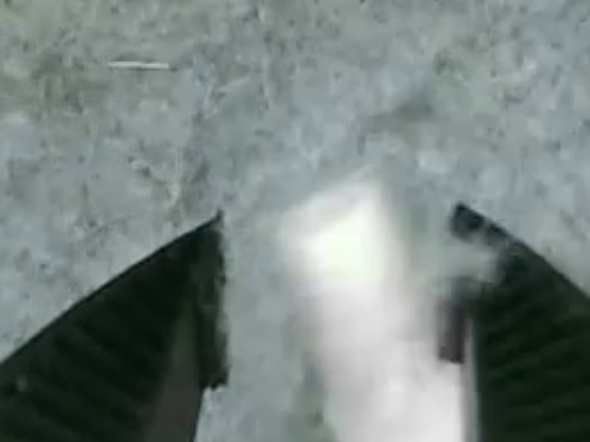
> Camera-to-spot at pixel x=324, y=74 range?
13.2 cm
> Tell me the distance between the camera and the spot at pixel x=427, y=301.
13.9 cm
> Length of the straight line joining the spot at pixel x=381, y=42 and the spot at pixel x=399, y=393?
4.7 cm
